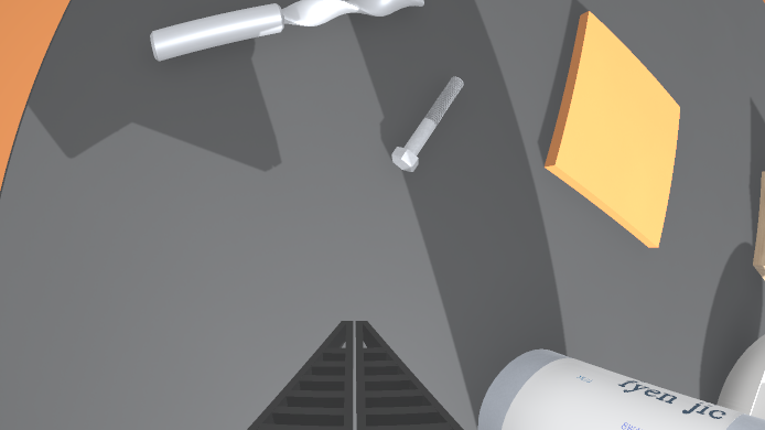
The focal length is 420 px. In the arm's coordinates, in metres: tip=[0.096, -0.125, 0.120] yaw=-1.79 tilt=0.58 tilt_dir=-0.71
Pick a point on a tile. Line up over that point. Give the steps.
Tile: at (615, 132)
Where the gripper would land: (325, 305)
Offset right in the picture ≈ 0.130 m
Offset up in the picture ≈ 0.065 m
Picture right, in the arm's axes = (cos(yaw), sin(yaw)) = (cos(-1.79), sin(-1.79)) = (-0.217, -0.976)
Picture up, in the arm's axes = (-sin(yaw), cos(yaw)) = (0.976, -0.217)
Move = offset right × picture right + offset up × picture up = 0.130 × (-0.217, -0.976) + 0.065 × (0.976, -0.217) = (0.035, -0.141) m
New position = tip + move = (0.096, -0.125) + (0.035, -0.141) = (0.131, -0.266) m
Distance to move = √(0.035² + (-0.141)²) = 0.145 m
Lined up before the move (within 0.02 m)? 0.145 ≥ 0.02, so no
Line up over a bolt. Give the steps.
Bolt: at (426, 127)
Where the gripper would land: (325, 305)
Offset right in the picture ≈ 0.032 m
Offset up in the picture ≈ 0.056 m
Picture right, in the arm's axes = (cos(yaw), sin(yaw)) = (cos(-1.79), sin(-1.79)) = (-0.217, -0.976)
Picture up, in the arm's axes = (-sin(yaw), cos(yaw)) = (0.976, -0.217)
Move = offset right × picture right + offset up × picture up = 0.032 × (-0.217, -0.976) + 0.056 × (0.976, -0.217) = (0.048, -0.043) m
New position = tip + move = (0.096, -0.125) + (0.048, -0.043) = (0.144, -0.168) m
Distance to move = √(0.048² + (-0.043)²) = 0.064 m
Lined up before the move (within 0.02 m)? 0.064 ≥ 0.02, so no
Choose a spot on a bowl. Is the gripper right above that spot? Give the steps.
Bowl: at (753, 372)
Where the gripper would land: (325, 305)
Offset right in the picture ≈ 0.282 m
Offset up in the picture ≈ -0.079 m
Picture right, in the arm's axes = (cos(yaw), sin(yaw)) = (cos(-1.79), sin(-1.79)) = (-0.217, -0.976)
Picture up, in the arm's axes = (-sin(yaw), cos(yaw)) = (0.976, -0.217)
Move = offset right × picture right + offset up × picture up = 0.282 × (-0.217, -0.976) + (-0.079) × (0.976, -0.217) = (-0.138, -0.258) m
New position = tip + move = (0.096, -0.125) + (-0.138, -0.258) = (-0.042, -0.383) m
Distance to move = √((-0.138)² + (-0.258)²) = 0.293 m
Lined up (within 0.02 m)? 0.293 ≥ 0.02, so no
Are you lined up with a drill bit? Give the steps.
Drill bit: at (271, 21)
Where the gripper would land: (325, 305)
Offset right in the picture ≈ -0.018 m
Offset up in the picture ≈ 0.085 m
Picture right, in the arm's axes = (cos(yaw), sin(yaw)) = (cos(-1.79), sin(-1.79)) = (-0.217, -0.976)
Picture up, in the arm's axes = (-sin(yaw), cos(yaw)) = (0.976, -0.217)
Move = offset right × picture right + offset up × picture up = -0.018 × (-0.217, -0.976) + 0.085 × (0.976, -0.217) = (0.087, -0.001) m
New position = tip + move = (0.096, -0.125) + (0.087, -0.001) = (0.183, -0.126) m
Distance to move = √(0.087² + (-0.001)²) = 0.087 m
Lined up (within 0.02 m)? 0.087 ≥ 0.02, so no
